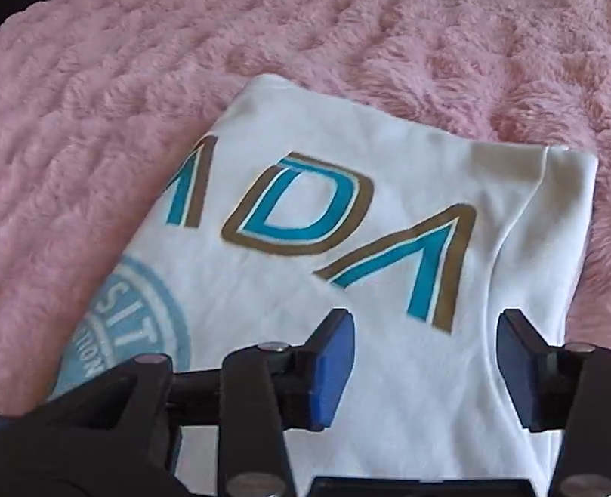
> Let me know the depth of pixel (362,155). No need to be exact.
34 cm.
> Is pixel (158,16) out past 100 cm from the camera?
No.
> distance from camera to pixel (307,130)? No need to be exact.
36 cm.
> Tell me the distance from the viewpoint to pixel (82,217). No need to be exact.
38 cm.
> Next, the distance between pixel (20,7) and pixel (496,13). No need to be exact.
194 cm.
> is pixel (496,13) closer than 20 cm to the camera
No.
